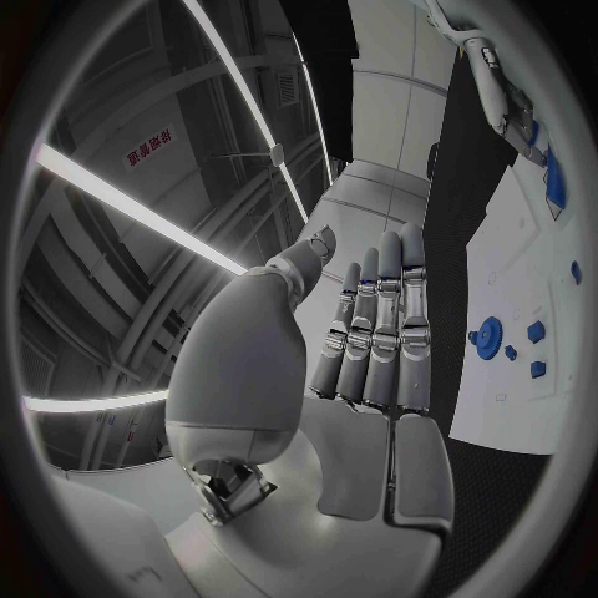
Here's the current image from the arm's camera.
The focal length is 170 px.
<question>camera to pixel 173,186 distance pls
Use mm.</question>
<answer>I'd estimate 1437 mm.</answer>
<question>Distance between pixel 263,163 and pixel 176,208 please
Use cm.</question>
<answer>Estimated: 160.5 cm.</answer>
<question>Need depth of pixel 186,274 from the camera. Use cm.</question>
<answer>I'd say 165.3 cm.</answer>
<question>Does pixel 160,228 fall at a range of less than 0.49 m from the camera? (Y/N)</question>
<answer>N</answer>
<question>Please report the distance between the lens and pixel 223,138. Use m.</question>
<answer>Estimated at 1.939 m.</answer>
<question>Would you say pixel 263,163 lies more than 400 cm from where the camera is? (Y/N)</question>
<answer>N</answer>
